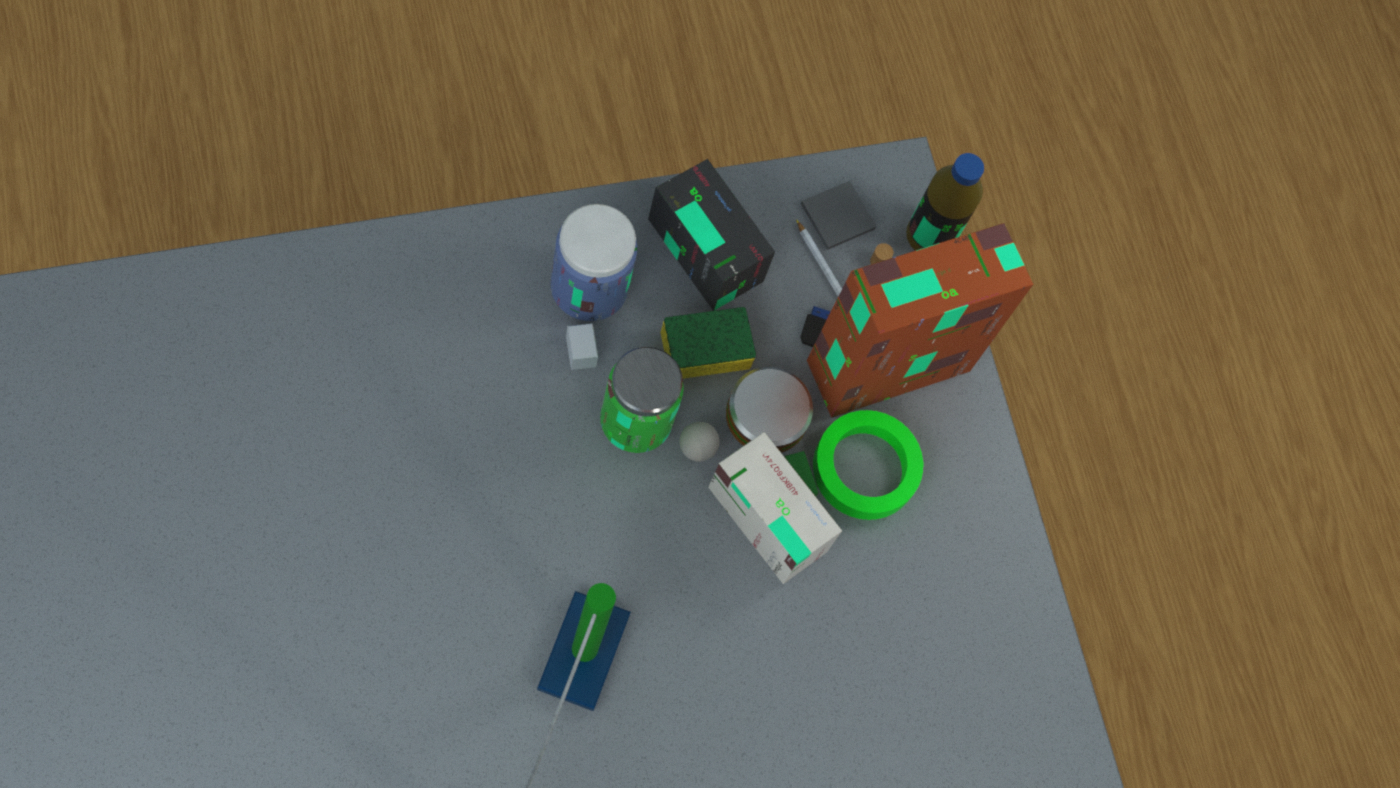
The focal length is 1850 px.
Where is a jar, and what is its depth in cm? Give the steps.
Position in the image: (641, 399)
Endpoints: (606, 388), (676, 411)
Size in pixels = sqrt((676 - 606)**2 + (411 - 388)**2) = 74 px
Actual size ~ 7.0 cm
Depth = focal length * actual size / size in pixels = 1850 * 7.0 / 74 = 175.0 cm
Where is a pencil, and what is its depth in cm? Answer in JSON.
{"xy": [819, 259], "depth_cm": 195.1}
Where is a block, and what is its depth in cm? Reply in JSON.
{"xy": [581, 346], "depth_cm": 185.6}
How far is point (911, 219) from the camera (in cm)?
196.5
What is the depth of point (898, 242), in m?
1.979
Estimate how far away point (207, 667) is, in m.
1.725
